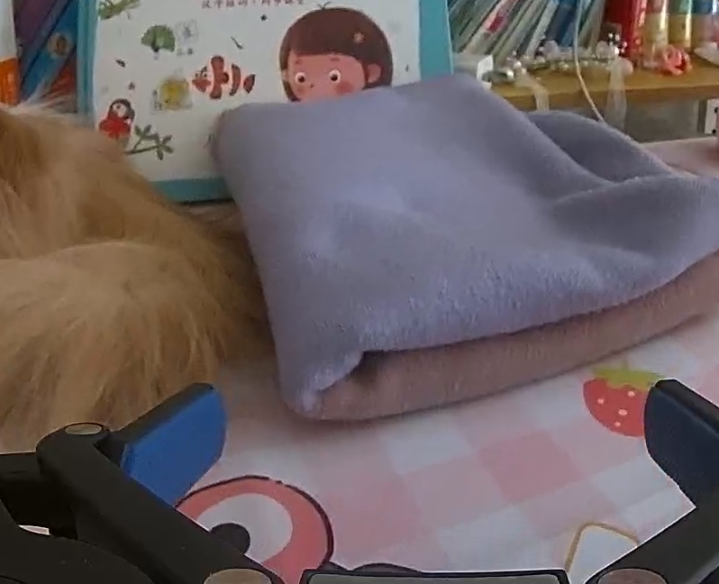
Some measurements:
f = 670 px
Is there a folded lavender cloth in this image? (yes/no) Yes.
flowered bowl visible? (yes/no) No.
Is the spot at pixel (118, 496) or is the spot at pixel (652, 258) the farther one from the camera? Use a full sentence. Out of the spot at pixel (118, 496) and the spot at pixel (652, 258), the one further from the camera is the spot at pixel (652, 258).
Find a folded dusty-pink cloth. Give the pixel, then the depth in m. (525, 352), 0.227 m
